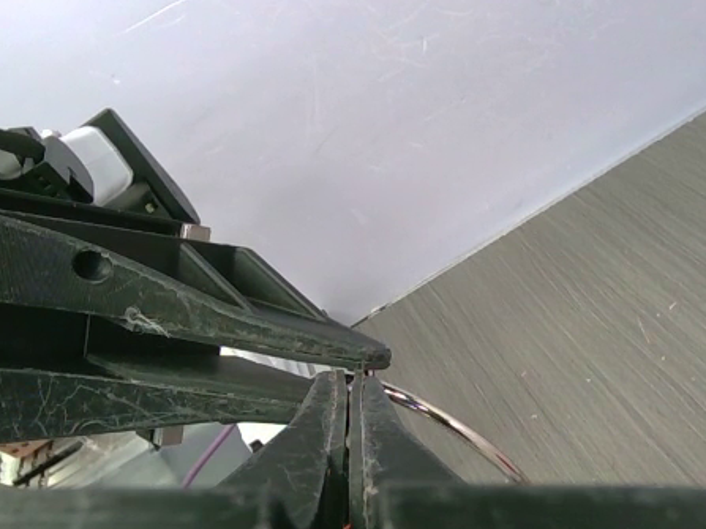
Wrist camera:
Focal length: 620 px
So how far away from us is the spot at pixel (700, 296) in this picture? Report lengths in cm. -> 62.6
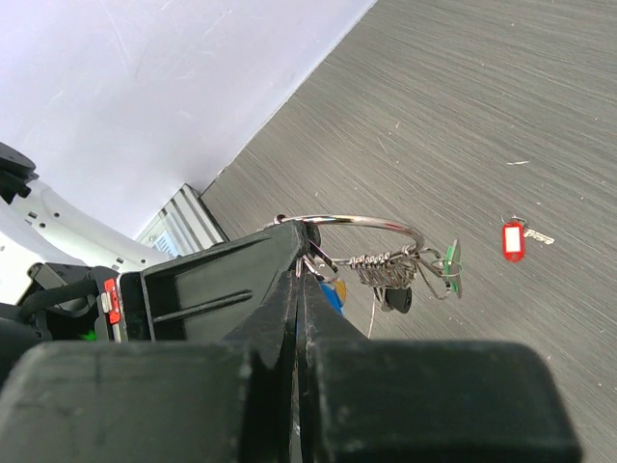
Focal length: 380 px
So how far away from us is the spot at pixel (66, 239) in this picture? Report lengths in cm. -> 43.3
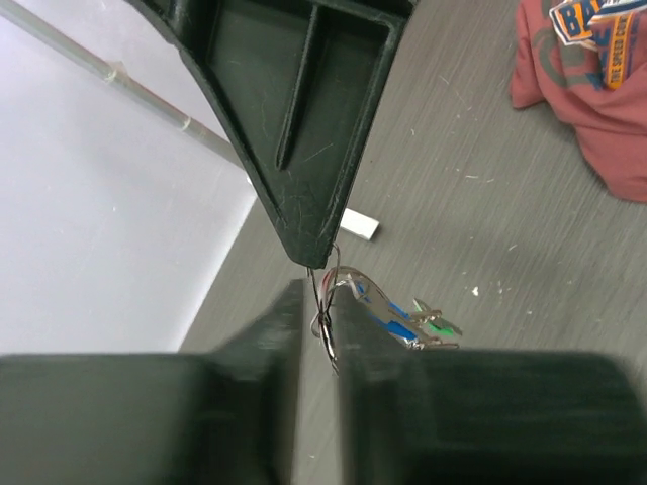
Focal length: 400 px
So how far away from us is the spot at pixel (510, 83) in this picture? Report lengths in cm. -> 52.5
